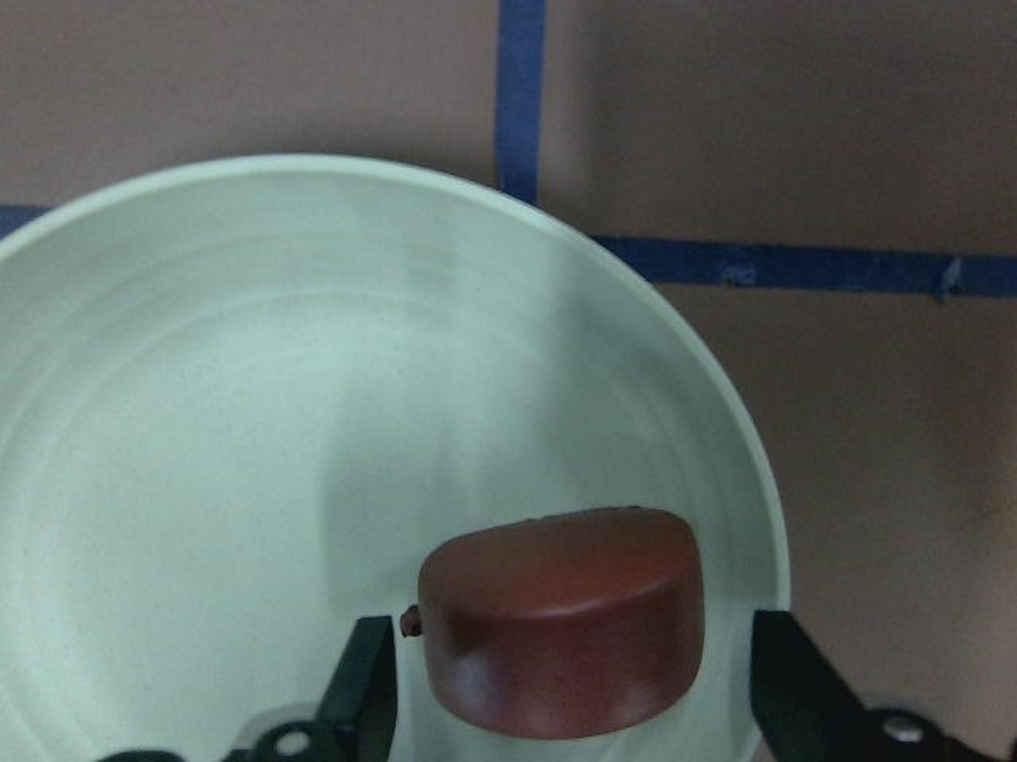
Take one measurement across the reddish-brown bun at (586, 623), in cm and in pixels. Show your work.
True size: about 5.8 cm
Opposite edges: (426, 650), (702, 604)
Size in pixels = sqrt((702 - 426)^2 + (650 - 604)^2) = 280 px
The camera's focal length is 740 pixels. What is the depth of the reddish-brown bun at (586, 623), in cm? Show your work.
Depth = focal length * true size / size in pixels = 740 * 5.8 / 280 = 15.3 cm
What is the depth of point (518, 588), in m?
0.144
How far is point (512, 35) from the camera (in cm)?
15.5
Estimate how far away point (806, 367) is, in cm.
17.9
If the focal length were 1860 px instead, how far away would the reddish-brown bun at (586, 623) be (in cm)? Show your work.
Depth = focal length * true size / size in pixels = 1860 * 5.8 / 280 = 38.5 cm
